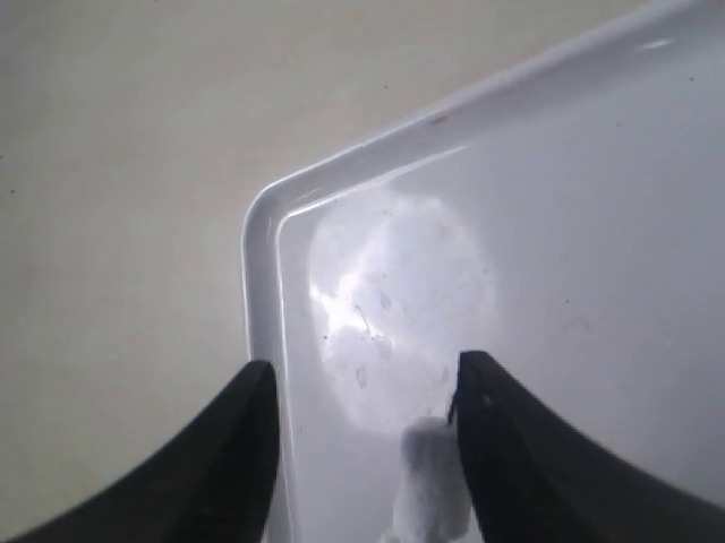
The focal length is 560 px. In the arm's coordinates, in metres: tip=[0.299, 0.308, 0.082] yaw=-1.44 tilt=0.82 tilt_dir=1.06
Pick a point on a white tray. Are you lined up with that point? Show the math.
White tray: pixel (535, 223)
Going straight down, the gripper lands at: (543, 368)
Offset right in the image: about -0.003 m
Offset up in the image: about 0.052 m
Image right, in the arm's axes = (cos(yaw), sin(yaw)) = (cos(-1.44), sin(-1.44)) = (0.130, -0.991)
Image up, in the arm's axes = (-sin(yaw), cos(yaw)) = (0.991, 0.130)
Move = offset right * image right + offset up * image up = -0.003 * (0.130, -0.991) + 0.052 * (0.991, 0.130) = (0.051, 0.010) m
Goal = tip + move = (0.299, 0.308) + (0.051, 0.010) = (0.350, 0.318) m
Length of the move = sqrt(0.051^2 + 0.010^2) = 0.052 m
Lined up (within 0.02 m)? 0.052 >= 0.02, so no
